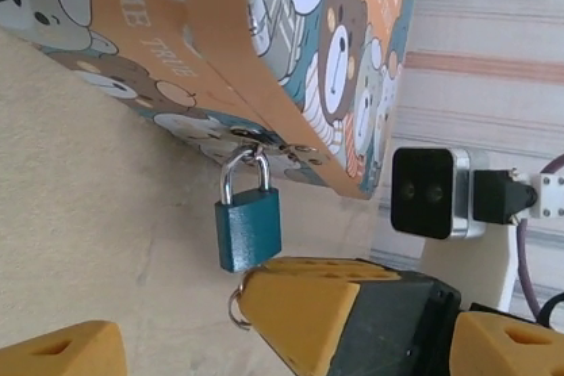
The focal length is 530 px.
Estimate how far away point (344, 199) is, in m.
0.51
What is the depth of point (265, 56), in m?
0.11
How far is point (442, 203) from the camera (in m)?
0.23
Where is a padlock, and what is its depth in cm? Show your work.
Pixel: (249, 214)
Opposite edges: (242, 146), (251, 266)
Size in pixels = sqrt((251 - 242)**2 + (266 - 146)**2) = 120 px
Actual size ~ 4.2 cm
Depth = focal length * actual size / size in pixels = 530 * 4.2 / 120 = 18.6 cm
